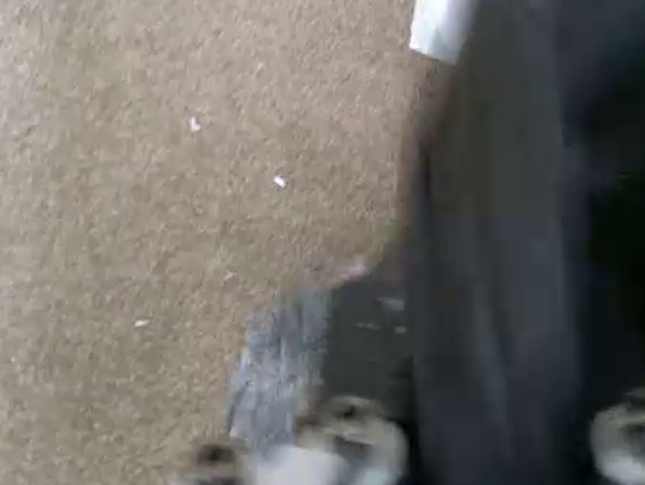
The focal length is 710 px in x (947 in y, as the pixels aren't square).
Operator: From the camera, how far is the point at (x=267, y=156)?
A. 818 mm
B. 381 mm
Robot: B. 381 mm
Operator: Give me the range from the camera to the point at (x=74, y=48).
A. 376 mm
B. 537 mm
C. 263 mm
D. 767 mm
Robot: A. 376 mm
Operator: depth from camera for the point at (x=29, y=212)
A. 209 mm
B. 617 mm
C. 359 mm
Robot: C. 359 mm
Operator: Estimate how far the point at (x=335, y=72) lies from the point at (x=267, y=156) in the physical scene.
A. 85 mm
B. 133 mm
C. 54 mm
Robot: C. 54 mm
Operator: Find the depth of the point at (x=22, y=325).
A. 709 mm
B. 350 mm
C. 173 mm
Robot: B. 350 mm
Operator: What's the depth of the point at (x=279, y=77) in this frame?
A. 759 mm
B. 391 mm
C. 201 mm
Robot: B. 391 mm
Operator: Find the distance between the point at (x=335, y=72) and the camera.
A. 1040 mm
B. 642 mm
C. 397 mm
Robot: C. 397 mm
